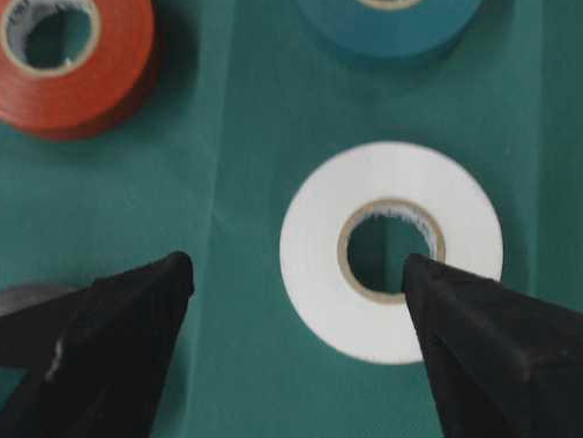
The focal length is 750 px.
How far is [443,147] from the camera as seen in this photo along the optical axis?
0.911 feet

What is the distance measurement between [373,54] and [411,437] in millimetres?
135

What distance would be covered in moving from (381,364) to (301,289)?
42mm

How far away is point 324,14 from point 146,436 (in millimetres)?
183

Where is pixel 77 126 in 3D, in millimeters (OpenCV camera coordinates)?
(-76, -33, 269)

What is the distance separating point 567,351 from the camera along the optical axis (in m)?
0.093

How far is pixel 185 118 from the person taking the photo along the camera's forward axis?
0.285 metres

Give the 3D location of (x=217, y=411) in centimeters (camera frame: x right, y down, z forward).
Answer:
(-2.6, 6.8, 26.5)

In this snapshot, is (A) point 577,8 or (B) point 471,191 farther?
(A) point 577,8

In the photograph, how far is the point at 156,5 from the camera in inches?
11.57

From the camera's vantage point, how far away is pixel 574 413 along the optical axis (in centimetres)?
7.9

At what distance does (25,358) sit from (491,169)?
21.5 centimetres

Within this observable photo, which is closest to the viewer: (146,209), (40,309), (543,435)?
(543,435)

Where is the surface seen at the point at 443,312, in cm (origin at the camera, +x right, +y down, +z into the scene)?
(2.5, 1.6, 12.4)

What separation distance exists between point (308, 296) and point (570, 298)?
9.5 cm

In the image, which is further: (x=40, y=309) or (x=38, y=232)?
(x=38, y=232)

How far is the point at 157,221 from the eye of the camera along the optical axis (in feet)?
0.914

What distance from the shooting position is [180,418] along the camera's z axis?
26.5cm

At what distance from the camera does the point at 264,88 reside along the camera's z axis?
11.25 inches

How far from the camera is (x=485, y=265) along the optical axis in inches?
9.85

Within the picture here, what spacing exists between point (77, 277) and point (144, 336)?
0.160 meters

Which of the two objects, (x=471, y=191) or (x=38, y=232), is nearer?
(x=471, y=191)

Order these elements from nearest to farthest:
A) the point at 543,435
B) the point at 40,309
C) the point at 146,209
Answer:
the point at 543,435 < the point at 40,309 < the point at 146,209
